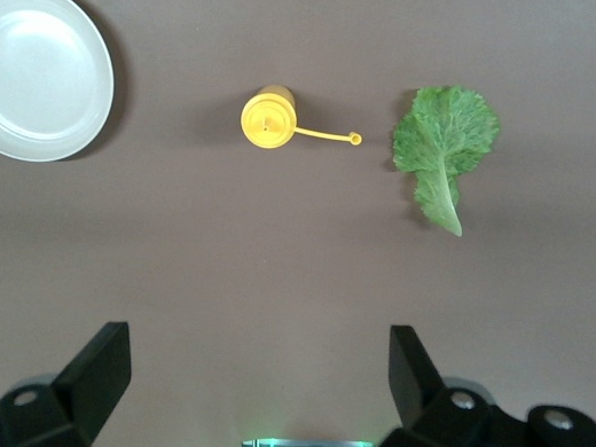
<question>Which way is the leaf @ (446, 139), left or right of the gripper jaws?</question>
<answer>Right.</answer>
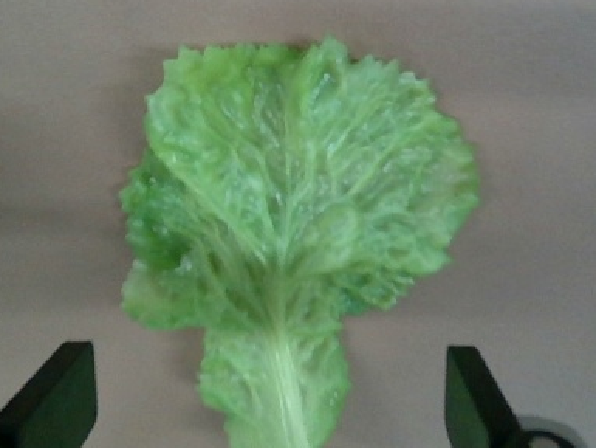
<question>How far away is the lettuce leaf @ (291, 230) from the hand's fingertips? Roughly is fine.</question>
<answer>Approx. 4 cm.</answer>
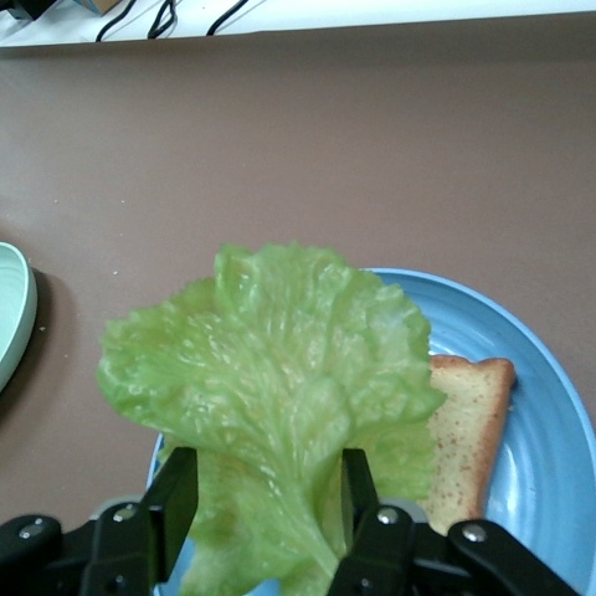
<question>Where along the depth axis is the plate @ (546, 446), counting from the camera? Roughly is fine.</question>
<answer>Approx. 19 cm.</answer>
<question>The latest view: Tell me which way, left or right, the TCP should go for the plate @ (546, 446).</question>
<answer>Right.</answer>
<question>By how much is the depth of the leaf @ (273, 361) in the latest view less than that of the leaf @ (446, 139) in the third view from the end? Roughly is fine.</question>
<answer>35 cm.</answer>
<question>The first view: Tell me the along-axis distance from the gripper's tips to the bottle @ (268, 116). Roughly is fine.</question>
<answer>Approx. 21 cm.</answer>
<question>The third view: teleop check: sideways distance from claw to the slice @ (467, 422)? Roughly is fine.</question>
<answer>8 cm to the right.</answer>
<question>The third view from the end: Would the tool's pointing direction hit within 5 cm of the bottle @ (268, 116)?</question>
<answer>No.</answer>
